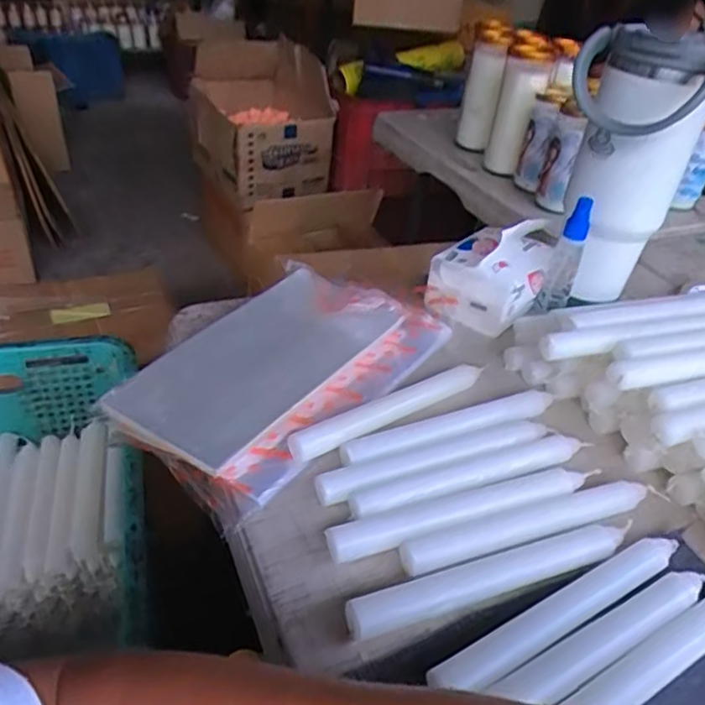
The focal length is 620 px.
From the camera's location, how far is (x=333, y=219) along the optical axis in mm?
1382

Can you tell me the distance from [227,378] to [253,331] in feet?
0.225

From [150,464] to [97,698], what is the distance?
62.0cm

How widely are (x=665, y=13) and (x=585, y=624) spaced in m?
1.928

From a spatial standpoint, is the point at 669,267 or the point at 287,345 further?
the point at 669,267

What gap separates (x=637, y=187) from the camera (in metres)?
0.586

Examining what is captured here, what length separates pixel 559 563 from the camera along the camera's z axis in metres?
0.397

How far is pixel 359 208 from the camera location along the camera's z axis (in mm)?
1367

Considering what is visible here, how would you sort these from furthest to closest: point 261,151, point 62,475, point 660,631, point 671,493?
point 261,151
point 62,475
point 671,493
point 660,631

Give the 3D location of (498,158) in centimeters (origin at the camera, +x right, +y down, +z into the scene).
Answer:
(23.5, -31.3, 100.0)

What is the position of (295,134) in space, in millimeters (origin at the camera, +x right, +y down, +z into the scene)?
(-163, -619, 1765)

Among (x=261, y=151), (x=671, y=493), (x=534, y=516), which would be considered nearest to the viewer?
(x=534, y=516)

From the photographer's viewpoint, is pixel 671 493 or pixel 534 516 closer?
pixel 534 516

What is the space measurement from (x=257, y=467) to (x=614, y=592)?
24.7cm

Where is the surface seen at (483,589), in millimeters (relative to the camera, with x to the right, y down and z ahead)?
(79, 143, 375)

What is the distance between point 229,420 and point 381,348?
0.165m

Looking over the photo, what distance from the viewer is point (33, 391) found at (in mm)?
809

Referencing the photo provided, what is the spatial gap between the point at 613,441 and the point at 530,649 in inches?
8.78

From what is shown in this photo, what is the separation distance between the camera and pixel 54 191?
2.315m

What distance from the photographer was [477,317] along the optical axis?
0.631 metres

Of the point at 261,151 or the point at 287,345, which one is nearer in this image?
the point at 287,345

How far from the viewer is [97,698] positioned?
0.841 ft

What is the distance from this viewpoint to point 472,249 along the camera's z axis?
0.647 meters
